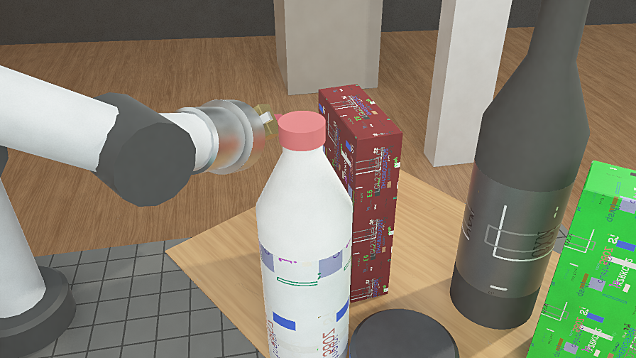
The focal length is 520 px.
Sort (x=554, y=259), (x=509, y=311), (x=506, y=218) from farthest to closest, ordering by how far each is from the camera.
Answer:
(x=554, y=259), (x=509, y=311), (x=506, y=218)

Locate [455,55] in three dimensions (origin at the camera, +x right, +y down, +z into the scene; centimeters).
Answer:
(44.3, -40.0, 167.7)

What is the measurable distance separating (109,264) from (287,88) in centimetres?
195.5

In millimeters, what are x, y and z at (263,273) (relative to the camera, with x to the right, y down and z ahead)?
(-40, 69, 379)

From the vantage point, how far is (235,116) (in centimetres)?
48.5

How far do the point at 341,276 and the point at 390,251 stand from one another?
0.11 m

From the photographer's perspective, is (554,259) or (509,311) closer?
(509,311)

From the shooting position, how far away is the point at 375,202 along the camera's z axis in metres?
0.43

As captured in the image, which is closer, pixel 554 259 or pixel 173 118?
pixel 173 118

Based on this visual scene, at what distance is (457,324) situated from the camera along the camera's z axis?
1.530ft

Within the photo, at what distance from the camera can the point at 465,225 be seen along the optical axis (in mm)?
442

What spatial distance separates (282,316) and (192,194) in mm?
1459

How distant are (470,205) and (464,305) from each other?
0.10 metres

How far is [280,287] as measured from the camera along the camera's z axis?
14.49 inches

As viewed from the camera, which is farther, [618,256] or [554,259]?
[554,259]

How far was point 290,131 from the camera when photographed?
1.038 ft

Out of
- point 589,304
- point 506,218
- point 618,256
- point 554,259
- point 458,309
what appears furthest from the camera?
point 554,259

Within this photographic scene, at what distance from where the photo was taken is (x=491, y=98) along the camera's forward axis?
179.4 centimetres

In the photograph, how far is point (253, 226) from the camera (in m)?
0.58

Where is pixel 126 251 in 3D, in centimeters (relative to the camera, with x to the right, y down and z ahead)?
(-20.4, 7.8, 55.3)

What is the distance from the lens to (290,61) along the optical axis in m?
2.35

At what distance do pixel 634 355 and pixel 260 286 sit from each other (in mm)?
313
